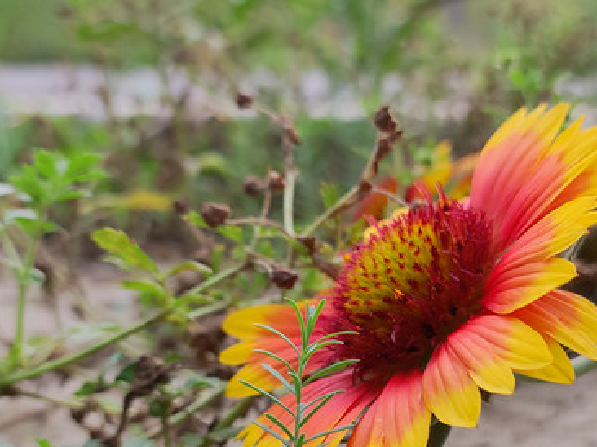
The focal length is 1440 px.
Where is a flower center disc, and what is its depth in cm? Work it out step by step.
Position in the image: (411, 286)
Endpoints: (354, 367), (473, 211)
Size in the image = sqrt((473 - 354)^2 + (367 - 211)^2) = 196 px
Actual size: about 2.6 cm
Depth = focal length * actual size / size in the image = 1440 * 2.6 / 196 = 19.1 cm
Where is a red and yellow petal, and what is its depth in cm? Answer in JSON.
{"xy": [537, 168], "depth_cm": 19.2}
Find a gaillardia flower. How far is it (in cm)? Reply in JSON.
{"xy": [449, 304], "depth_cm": 18.9}
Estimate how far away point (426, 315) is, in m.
0.188
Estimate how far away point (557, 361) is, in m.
0.170
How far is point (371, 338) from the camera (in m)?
0.192
